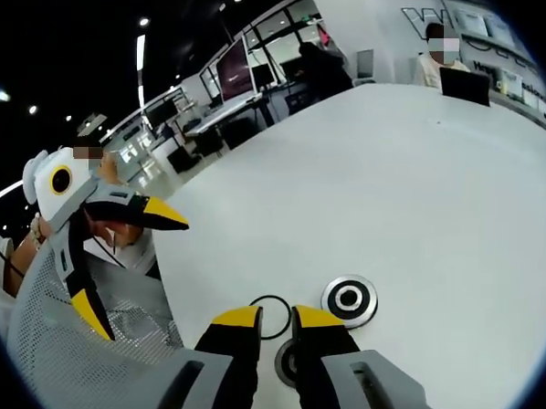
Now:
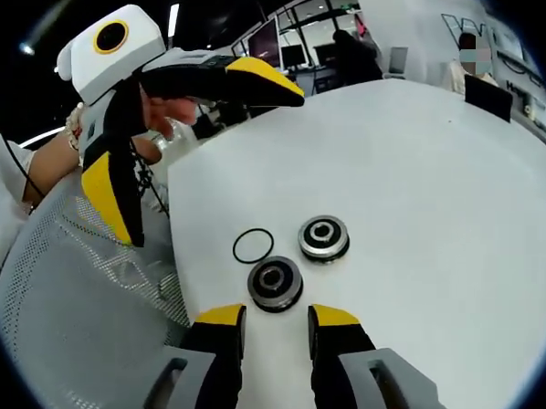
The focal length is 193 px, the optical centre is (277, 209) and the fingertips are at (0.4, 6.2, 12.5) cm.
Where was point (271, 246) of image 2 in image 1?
[290, 315]
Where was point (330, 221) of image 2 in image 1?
[355, 283]
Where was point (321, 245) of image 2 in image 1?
[351, 314]
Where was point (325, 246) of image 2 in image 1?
[355, 314]
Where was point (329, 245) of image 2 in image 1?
[359, 313]
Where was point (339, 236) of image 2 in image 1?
[368, 301]
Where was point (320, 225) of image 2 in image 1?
[346, 289]
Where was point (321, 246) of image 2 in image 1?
[351, 315]
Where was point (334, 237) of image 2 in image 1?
[364, 304]
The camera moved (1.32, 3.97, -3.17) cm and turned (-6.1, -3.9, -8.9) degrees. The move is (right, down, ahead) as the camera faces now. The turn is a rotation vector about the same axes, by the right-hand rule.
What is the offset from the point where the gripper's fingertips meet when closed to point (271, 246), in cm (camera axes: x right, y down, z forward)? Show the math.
Match in image 1: (290, 315)
Lens distortion: too large to triangulate
Estimated depth: about 18.3 cm
Right of the camera = (x - centre x) * depth / focal length = (271 - 277) * 18.3 / 193 = -0.6 cm
Down from the camera = (y - centre y) * depth / focal length = (246 - 209) * 18.3 / 193 = 3.5 cm
Offset = (right, down, depth) - fingertips = (-0.6, 3.5, 18.3) - (0.4, 6.2, 12.5) = (-1.0, -2.7, 5.8) cm
Between the fingers? no
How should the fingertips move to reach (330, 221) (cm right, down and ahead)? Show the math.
Match in image 1: (355, 283)
Lens distortion: too large to triangulate
Estimated depth: about 16.3 cm
Right of the camera = (x - centre x) * depth / focal length = (330 - 277) * 16.3 / 193 = 4.5 cm
Down from the camera = (y - centre y) * depth / focal length = (221 - 209) * 16.3 / 193 = 1.0 cm
Offset = (right, down, depth) - fingertips = (4.5, 1.0, 16.3) - (0.4, 6.2, 12.5) = (4.1, -5.2, 3.8) cm
Between the fingers? no
